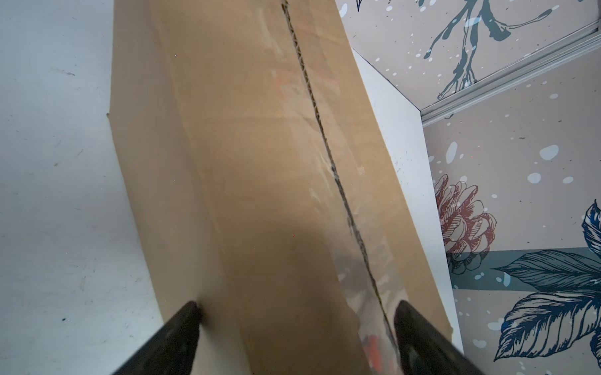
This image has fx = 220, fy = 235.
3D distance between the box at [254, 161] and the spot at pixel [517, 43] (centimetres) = 79
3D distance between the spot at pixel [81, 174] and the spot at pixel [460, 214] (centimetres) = 79
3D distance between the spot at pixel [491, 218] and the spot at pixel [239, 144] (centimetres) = 73
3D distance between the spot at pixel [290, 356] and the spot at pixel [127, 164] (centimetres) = 17
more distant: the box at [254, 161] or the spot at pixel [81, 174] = spot at pixel [81, 174]
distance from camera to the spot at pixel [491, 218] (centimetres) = 59
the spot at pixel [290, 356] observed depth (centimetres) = 8
